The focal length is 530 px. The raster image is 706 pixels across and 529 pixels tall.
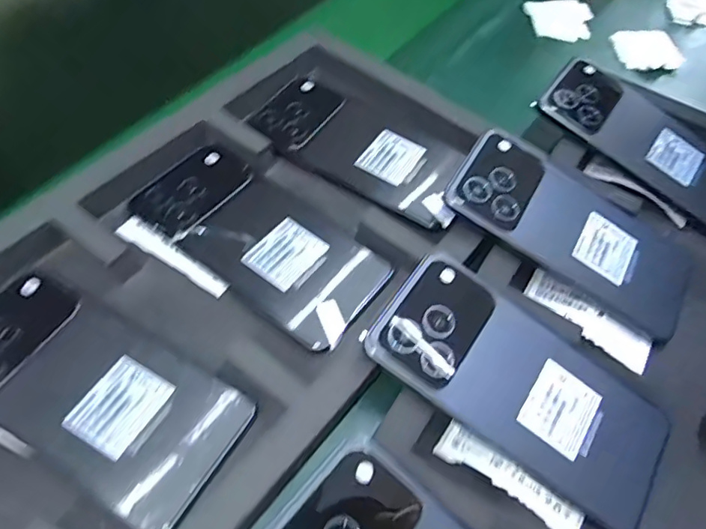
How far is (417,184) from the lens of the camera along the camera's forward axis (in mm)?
368

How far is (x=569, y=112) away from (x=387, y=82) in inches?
5.32

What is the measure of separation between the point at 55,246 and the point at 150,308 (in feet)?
0.222

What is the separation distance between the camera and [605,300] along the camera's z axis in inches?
12.34

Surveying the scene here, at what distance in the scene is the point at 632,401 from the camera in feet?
0.927

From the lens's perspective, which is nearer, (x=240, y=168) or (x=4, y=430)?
(x=4, y=430)

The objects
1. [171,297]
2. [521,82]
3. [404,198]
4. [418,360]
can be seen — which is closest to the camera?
[418,360]

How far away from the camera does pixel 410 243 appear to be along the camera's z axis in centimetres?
32.6

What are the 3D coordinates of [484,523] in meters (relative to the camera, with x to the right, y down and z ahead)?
(0.062, 0.121, 0.243)

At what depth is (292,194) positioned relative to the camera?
363 mm

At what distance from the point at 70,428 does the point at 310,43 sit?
1.001 ft

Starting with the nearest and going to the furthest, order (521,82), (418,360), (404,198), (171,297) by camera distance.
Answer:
(418,360) < (171,297) < (404,198) < (521,82)

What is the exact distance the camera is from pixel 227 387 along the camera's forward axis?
0.285m

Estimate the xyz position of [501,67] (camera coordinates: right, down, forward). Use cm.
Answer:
(15.2, -20.0, 53.8)

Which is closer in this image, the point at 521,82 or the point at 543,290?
the point at 543,290

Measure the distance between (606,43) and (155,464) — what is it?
20.30 inches

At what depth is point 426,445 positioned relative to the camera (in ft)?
0.922

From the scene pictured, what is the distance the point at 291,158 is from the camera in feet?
1.248

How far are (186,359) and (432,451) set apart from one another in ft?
0.462

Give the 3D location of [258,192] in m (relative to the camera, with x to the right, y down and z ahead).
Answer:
(-0.062, -0.048, 0.361)

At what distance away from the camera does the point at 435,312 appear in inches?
11.08

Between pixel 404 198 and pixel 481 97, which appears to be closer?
pixel 404 198

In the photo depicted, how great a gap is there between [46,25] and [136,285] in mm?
541
